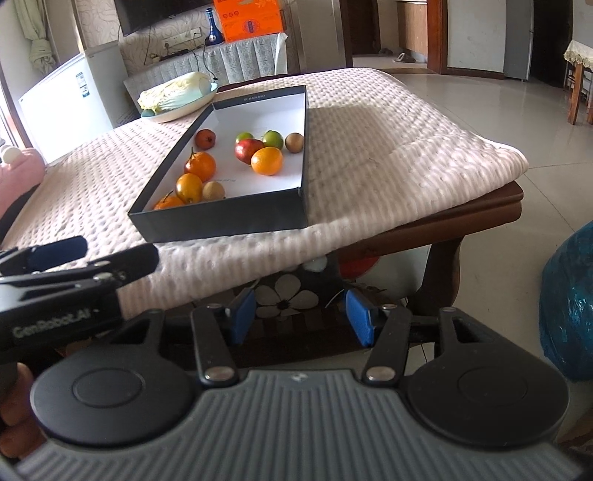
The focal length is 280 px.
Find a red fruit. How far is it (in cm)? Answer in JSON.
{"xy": [245, 147], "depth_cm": 30.1}
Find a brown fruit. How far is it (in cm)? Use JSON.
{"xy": [204, 137], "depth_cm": 36.5}
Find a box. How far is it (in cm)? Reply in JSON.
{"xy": [258, 202], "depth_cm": 21.1}
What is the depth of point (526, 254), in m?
0.676
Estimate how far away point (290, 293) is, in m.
0.228
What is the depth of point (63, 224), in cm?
31.9
